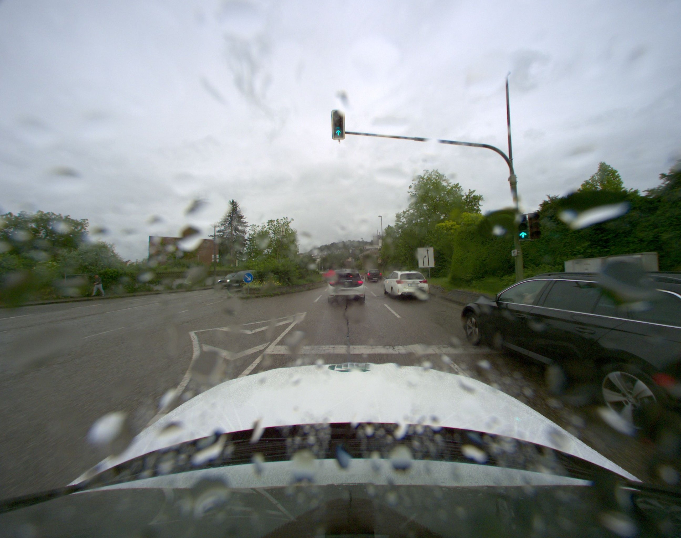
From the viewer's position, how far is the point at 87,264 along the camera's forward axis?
20124 millimetres

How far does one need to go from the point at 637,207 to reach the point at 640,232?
0.83m

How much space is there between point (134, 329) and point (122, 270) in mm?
19484

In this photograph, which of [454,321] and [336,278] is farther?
[336,278]

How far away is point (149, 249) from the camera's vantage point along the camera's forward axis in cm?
5262

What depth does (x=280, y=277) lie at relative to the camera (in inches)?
694

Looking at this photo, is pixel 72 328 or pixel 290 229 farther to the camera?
pixel 290 229

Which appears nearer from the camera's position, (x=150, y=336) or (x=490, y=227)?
(x=150, y=336)

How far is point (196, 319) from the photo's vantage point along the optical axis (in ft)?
26.6

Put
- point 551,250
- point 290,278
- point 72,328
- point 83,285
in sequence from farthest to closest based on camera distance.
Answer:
point 83,285
point 290,278
point 551,250
point 72,328

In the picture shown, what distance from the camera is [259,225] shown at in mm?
75496

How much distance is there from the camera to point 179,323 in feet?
24.8

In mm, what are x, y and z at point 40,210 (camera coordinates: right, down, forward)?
(-58423, -10845, 48778)

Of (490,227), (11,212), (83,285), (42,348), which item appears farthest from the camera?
(11,212)

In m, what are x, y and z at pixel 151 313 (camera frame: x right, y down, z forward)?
(-7.25, 1.71, 9.55)

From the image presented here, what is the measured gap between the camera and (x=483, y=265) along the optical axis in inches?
493

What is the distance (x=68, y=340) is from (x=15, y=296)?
19.9 m

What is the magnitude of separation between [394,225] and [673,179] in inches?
1181

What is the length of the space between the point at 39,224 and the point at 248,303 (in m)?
60.5

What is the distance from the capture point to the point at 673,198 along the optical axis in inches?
253

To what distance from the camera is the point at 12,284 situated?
1786 centimetres

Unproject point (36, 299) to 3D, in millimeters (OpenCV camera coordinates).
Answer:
(-21703, 2182, 17882)

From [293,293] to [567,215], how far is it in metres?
13.5
